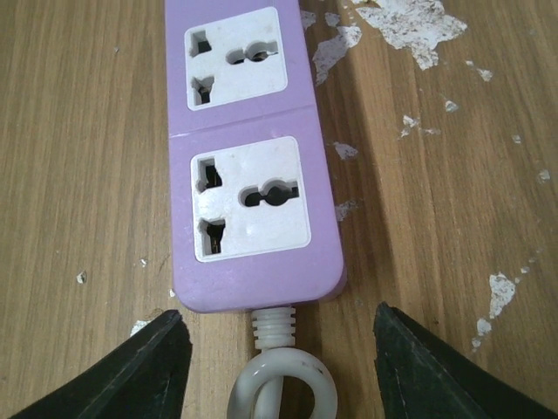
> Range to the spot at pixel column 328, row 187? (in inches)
It's roughly 3.7 inches from the lens.
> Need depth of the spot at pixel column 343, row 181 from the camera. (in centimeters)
Its depth is about 12.6 centimeters.
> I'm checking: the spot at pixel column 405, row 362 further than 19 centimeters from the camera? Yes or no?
No.
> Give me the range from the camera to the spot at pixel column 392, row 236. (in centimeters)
Depth: 11.8 centimeters.
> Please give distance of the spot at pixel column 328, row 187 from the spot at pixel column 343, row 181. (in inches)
Estimated: 1.3 inches.
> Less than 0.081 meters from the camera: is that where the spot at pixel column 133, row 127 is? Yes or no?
No.
